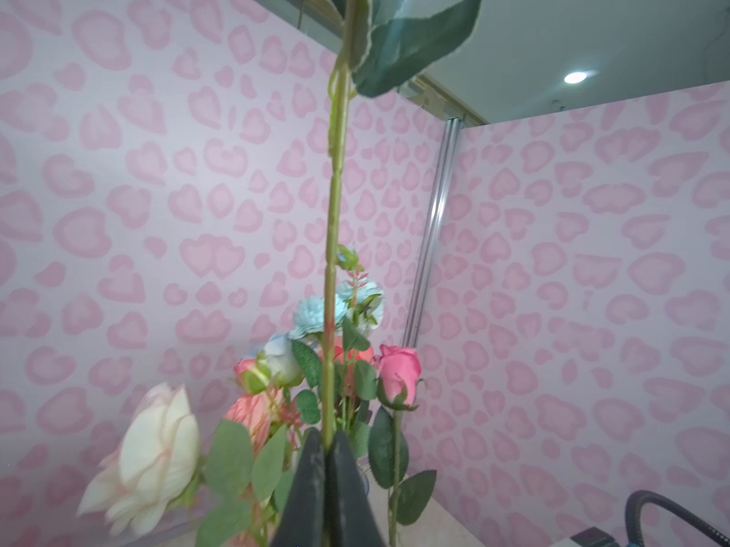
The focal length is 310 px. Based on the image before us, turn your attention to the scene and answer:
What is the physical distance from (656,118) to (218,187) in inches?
32.54

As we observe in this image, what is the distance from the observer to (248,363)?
0.253 metres

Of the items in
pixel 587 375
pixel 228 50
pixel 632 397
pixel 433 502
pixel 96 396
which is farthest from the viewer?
pixel 433 502

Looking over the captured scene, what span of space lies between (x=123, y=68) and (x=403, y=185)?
64.0 cm

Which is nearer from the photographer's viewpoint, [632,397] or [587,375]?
[632,397]

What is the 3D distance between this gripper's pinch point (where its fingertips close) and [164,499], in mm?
178

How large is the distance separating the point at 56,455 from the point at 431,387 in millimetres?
835

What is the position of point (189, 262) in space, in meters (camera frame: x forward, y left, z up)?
(0.520, 0.321, 0.019)

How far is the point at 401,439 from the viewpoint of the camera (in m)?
0.311

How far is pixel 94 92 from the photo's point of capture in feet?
1.302

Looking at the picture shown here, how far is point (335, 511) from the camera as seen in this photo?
6.6cm

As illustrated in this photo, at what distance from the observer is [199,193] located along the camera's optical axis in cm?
51.5

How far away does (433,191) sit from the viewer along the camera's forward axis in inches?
36.50

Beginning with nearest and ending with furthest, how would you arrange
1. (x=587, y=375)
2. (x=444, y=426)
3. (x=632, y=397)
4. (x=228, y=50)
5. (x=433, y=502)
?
(x=228, y=50), (x=632, y=397), (x=587, y=375), (x=433, y=502), (x=444, y=426)

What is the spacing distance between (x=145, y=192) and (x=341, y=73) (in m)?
0.517

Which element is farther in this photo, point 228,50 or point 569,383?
point 569,383

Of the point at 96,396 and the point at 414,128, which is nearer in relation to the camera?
the point at 96,396

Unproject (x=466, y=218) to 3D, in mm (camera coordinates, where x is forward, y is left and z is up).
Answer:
(888, -270, 143)

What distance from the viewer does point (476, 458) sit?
816 mm

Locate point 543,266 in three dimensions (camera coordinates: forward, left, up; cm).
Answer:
(75.5, -39.5, 1.4)

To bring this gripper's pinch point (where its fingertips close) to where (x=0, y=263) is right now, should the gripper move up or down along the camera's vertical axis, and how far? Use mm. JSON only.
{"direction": "up", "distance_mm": 64}

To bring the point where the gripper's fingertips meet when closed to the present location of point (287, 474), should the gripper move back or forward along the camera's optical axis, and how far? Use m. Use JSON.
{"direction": "forward", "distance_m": 0.167}

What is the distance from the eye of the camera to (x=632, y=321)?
647 mm

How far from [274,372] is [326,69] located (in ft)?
2.011

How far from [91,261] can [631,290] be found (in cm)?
94.9

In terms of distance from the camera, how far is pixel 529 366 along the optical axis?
0.757m

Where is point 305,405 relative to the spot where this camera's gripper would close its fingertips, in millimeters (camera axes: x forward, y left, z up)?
(194, 45, -66)
